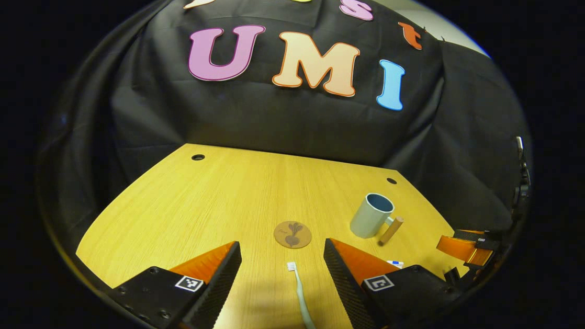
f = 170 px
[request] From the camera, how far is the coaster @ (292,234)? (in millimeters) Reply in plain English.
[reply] Judging by eye, the coaster @ (292,234) is 323 mm from the camera.
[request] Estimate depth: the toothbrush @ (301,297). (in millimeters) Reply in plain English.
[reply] The estimated depth of the toothbrush @ (301,297) from the camera is 186 mm.
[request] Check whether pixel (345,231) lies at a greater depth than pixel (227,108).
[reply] no
